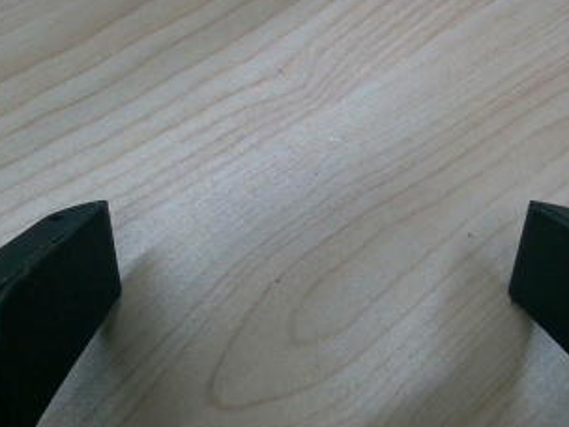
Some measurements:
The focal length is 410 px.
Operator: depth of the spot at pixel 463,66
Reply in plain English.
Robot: Relative to the camera, the spot at pixel 463,66 sits at a depth of 118 mm.
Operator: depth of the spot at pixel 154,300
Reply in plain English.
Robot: Relative to the camera, the spot at pixel 154,300 sits at a depth of 88 mm.
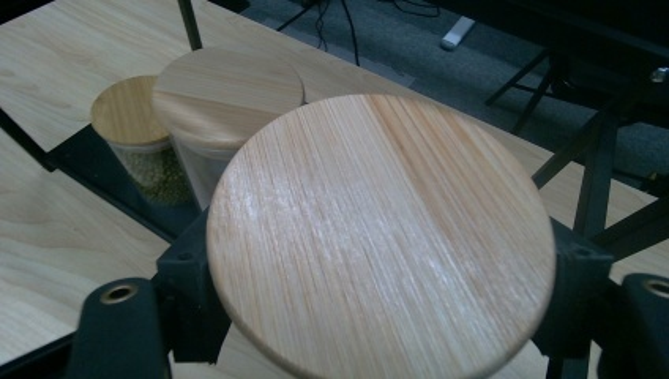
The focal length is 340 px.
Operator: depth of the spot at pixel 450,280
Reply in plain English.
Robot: Relative to the camera, the spot at pixel 450,280 sits at a depth of 60 mm.
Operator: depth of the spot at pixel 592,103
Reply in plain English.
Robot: Relative to the camera, the spot at pixel 592,103 sits at a depth of 917 mm.
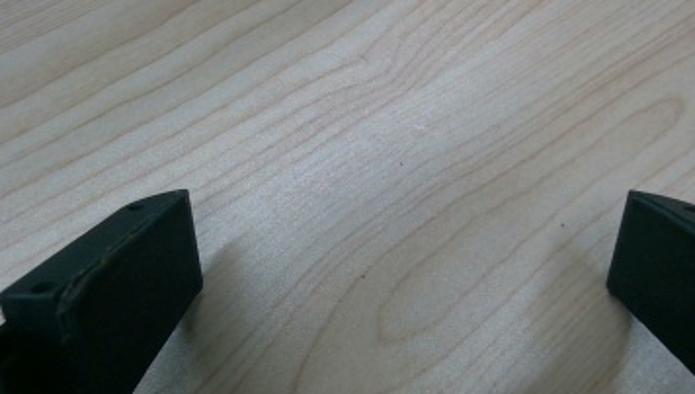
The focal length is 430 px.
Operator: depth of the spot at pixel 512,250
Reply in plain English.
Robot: Relative to the camera, the spot at pixel 512,250 sits at a depth of 91 mm.
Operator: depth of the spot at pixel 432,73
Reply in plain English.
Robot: Relative to the camera, the spot at pixel 432,73 sits at a depth of 114 mm.
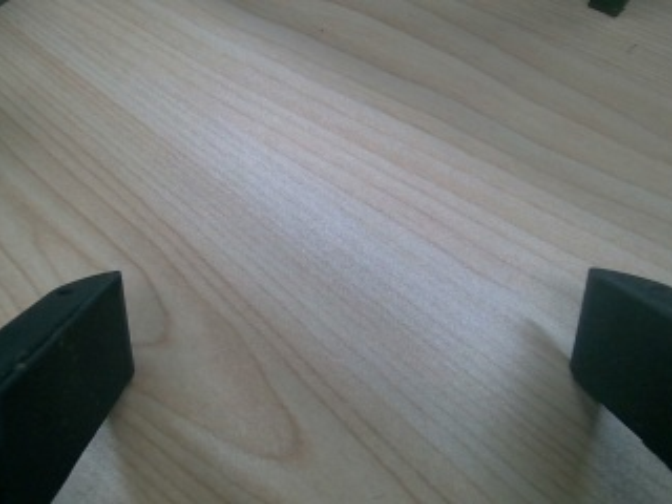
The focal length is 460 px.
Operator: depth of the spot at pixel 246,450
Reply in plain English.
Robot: Relative to the camera, the spot at pixel 246,450 sits at a depth of 80 mm.
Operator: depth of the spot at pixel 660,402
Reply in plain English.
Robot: Relative to the camera, the spot at pixel 660,402 sits at a depth of 68 mm.
